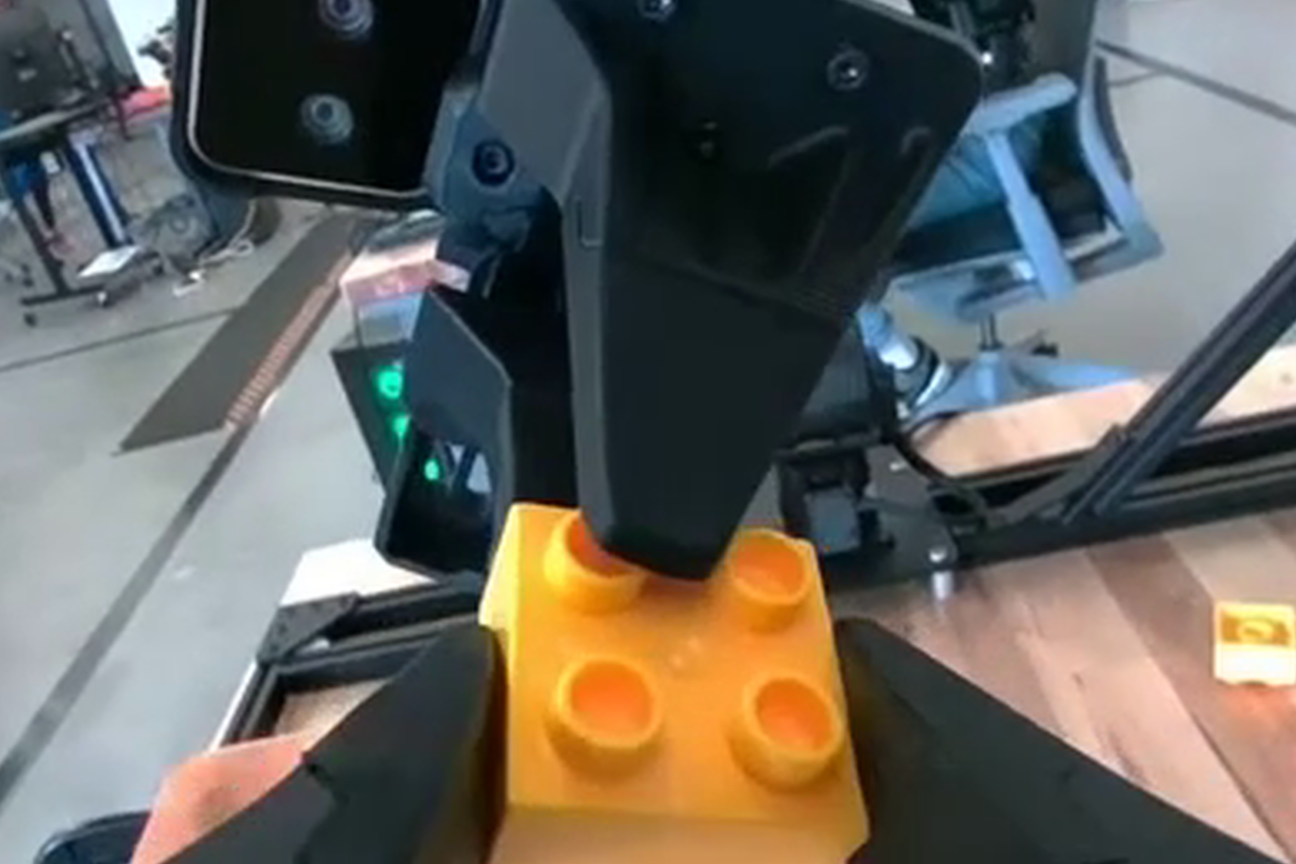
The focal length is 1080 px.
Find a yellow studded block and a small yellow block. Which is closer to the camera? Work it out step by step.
Yellow studded block: at (679, 756), depth ≈ 9.1 cm
Small yellow block: at (1257, 629), depth ≈ 50.3 cm
Comparison: 9.1 < 50.3
Closer: yellow studded block
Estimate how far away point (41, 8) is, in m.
5.53
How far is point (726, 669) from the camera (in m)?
0.10
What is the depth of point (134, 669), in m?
2.68
